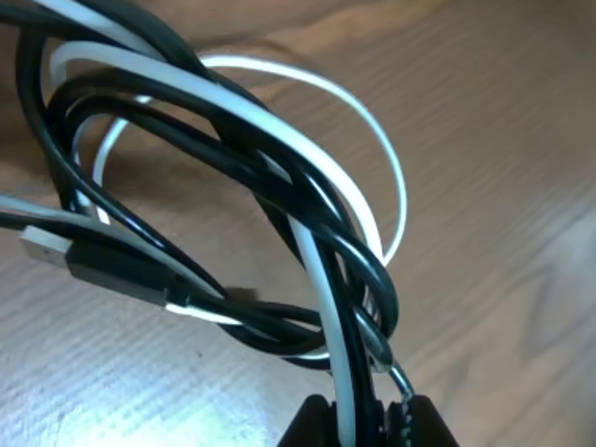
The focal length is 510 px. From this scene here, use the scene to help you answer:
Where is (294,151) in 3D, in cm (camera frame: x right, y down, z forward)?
(0.0, -1.2, 9.0)

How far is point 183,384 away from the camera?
21.7 cm

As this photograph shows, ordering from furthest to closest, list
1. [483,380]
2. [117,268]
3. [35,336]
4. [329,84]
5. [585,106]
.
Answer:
[585,106], [483,380], [329,84], [35,336], [117,268]

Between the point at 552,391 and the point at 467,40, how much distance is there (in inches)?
9.33

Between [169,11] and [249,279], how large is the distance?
0.11m

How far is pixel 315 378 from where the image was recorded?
24.4cm

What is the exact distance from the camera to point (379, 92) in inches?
10.09

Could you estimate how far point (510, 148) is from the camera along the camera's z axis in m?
0.30

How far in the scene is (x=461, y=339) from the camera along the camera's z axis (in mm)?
286

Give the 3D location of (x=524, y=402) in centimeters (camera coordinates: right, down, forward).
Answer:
(14.8, 11.7, 31.3)

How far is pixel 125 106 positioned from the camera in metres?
0.11

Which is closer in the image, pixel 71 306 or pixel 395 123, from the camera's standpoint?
pixel 71 306

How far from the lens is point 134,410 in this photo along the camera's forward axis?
0.686 feet

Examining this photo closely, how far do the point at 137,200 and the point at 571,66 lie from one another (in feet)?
0.94

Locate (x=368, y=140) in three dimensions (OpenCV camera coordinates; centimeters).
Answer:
(3.6, -4.1, 25.4)

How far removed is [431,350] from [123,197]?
17.6 centimetres

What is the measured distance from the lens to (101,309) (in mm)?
203

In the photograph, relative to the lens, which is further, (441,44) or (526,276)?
(526,276)

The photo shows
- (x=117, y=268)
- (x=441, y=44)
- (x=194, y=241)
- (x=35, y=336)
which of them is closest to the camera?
(x=117, y=268)

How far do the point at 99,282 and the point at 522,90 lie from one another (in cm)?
26.8

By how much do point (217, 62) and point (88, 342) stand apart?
0.396 feet

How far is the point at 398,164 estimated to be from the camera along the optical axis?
26.2 cm

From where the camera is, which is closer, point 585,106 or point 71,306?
point 71,306
